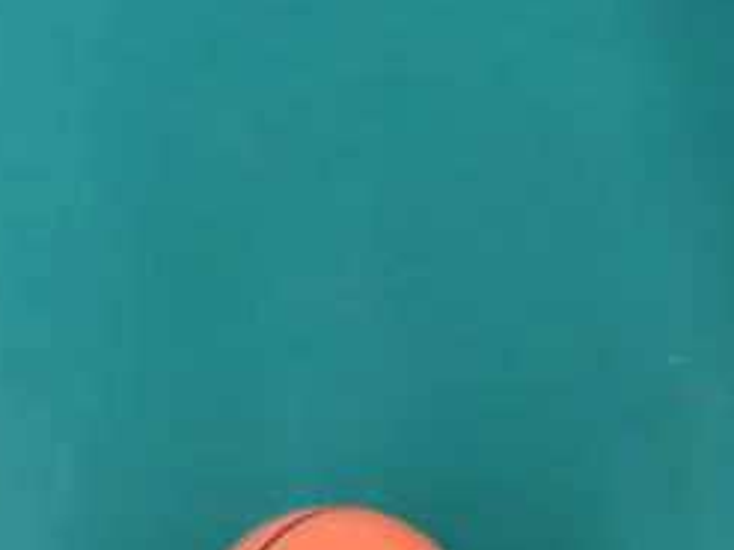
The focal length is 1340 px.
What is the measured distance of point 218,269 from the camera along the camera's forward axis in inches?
14.06

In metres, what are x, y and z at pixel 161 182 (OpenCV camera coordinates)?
(-0.055, -0.025, 0.359)

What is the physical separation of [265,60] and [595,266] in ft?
0.341

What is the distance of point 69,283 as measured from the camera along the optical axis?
35.7cm

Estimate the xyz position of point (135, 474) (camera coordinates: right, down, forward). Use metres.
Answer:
(-0.061, 0.053, 0.354)

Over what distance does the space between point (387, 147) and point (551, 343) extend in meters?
0.068

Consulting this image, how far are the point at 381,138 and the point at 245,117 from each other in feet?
0.122

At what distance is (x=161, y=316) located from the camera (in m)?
0.356

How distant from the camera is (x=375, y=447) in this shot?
353 mm

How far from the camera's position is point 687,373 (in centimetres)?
35.4

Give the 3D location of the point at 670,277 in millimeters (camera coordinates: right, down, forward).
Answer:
(80, 1, 355)

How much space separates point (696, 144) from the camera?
35.8 cm

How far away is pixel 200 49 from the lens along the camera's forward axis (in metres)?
0.361

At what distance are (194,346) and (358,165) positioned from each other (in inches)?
2.56

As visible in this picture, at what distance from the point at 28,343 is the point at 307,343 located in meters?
0.074

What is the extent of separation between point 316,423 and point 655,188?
0.109m

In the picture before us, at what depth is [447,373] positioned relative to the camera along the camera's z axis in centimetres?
35.4

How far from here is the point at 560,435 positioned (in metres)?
0.353
